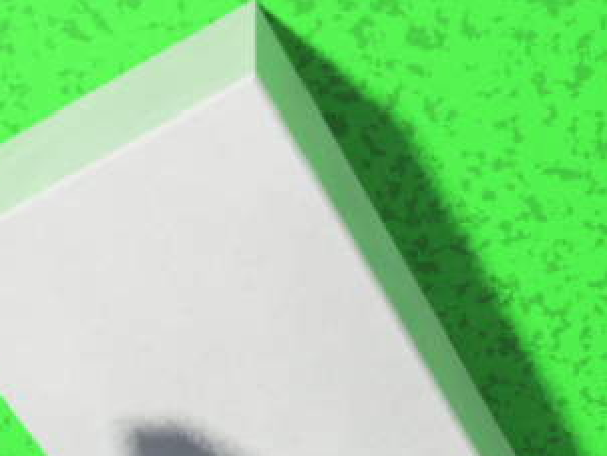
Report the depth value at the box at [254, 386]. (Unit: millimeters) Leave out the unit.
178

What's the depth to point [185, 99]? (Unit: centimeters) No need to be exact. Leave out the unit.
17

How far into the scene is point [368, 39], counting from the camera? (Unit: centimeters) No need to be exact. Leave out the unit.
22

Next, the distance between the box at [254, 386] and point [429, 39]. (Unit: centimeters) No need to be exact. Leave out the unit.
8

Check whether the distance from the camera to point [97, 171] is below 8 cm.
No.

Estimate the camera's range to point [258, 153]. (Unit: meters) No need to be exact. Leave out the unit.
0.16

